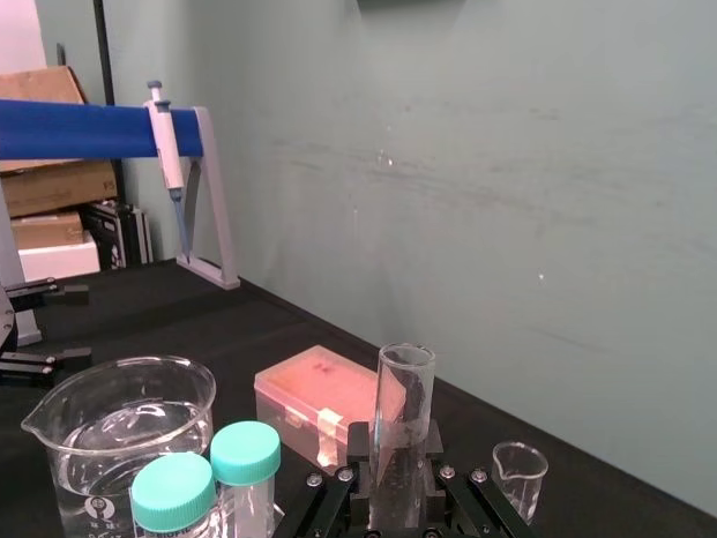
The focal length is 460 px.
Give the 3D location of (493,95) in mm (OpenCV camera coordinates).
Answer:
(207, -266, 693)

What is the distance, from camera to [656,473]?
0.641 meters

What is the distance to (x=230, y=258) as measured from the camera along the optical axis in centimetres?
73.7

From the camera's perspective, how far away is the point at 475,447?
0.414 metres

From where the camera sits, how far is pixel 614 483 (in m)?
0.376

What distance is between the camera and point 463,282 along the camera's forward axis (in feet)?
2.641

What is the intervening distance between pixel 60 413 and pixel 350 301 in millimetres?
784

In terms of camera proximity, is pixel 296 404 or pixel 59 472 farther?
pixel 296 404

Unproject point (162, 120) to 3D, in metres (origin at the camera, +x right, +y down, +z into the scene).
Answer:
(-0.268, -0.202, 0.623)

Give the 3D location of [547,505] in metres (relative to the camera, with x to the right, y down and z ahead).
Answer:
(0.151, 0.188, 0.354)

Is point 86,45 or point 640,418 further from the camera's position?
point 86,45

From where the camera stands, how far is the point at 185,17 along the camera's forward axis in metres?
1.247

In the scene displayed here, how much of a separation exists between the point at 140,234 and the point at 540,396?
1.478m

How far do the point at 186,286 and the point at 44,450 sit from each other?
377 millimetres

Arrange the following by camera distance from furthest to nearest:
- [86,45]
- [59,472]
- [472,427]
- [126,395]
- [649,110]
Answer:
[86,45] → [649,110] → [472,427] → [126,395] → [59,472]

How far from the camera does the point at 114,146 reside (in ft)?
1.993

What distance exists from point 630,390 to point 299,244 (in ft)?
2.466

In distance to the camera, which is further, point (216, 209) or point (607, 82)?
point (216, 209)

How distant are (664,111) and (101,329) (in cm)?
75.9

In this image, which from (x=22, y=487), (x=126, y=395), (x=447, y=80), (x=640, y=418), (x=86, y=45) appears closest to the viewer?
(x=126, y=395)

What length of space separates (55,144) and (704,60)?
771 mm

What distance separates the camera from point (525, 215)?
69.7cm

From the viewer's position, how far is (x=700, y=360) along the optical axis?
57.3cm
